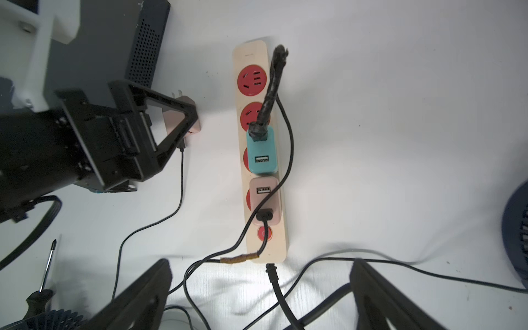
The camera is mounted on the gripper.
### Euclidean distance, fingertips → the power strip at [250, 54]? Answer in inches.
9

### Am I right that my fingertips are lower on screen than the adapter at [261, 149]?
yes

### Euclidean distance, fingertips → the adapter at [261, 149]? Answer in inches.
4

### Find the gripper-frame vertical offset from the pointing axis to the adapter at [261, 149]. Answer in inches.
up 1

